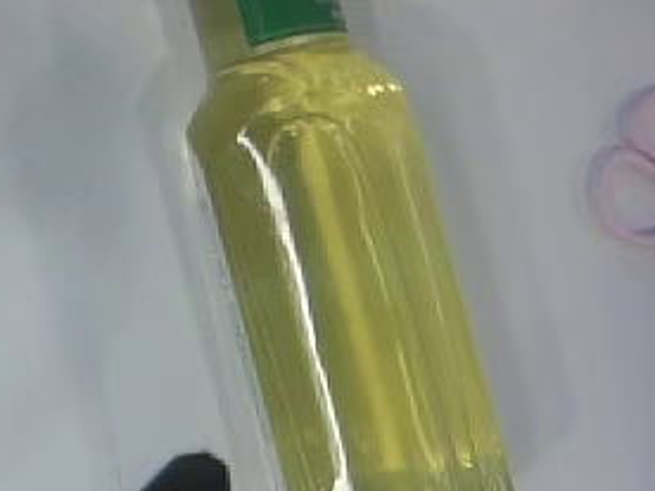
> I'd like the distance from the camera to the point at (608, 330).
It's about 36.2 cm away.
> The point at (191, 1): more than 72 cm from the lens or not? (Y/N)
N
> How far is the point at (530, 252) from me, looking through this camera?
36.1 cm from the camera.
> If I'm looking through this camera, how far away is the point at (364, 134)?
The camera is 30.9 cm from the point at (364, 134).
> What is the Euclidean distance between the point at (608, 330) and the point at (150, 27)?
Roughly 16.9 cm in a straight line.
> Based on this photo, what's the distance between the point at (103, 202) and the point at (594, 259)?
Somewhere around 15.2 cm.
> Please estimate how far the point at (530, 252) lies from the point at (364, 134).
Straight line: 8.1 cm.
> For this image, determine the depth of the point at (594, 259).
Roughly 36.2 cm from the viewpoint.
